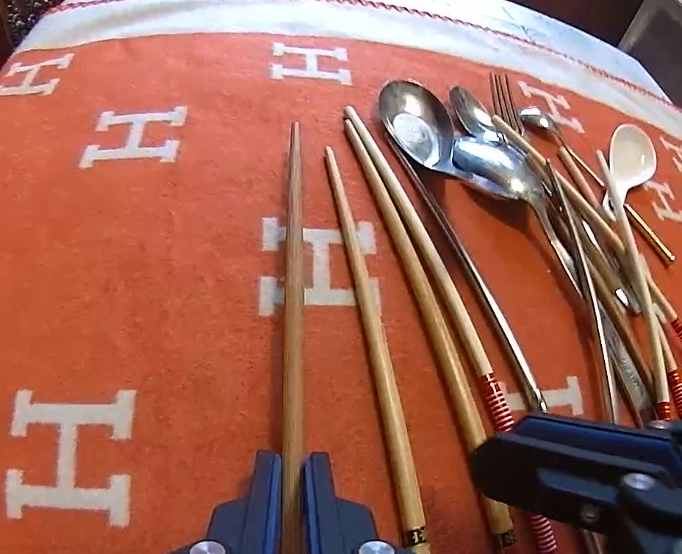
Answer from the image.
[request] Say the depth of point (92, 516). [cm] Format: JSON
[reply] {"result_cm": 11.1}
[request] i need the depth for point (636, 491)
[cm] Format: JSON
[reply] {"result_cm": 7.4}
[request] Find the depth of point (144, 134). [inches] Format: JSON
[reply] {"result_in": 7.8}
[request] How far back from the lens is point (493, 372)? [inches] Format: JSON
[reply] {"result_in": 6.3}
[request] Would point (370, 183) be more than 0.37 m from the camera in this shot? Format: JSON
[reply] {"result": false}
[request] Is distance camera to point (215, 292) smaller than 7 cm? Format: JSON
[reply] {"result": false}
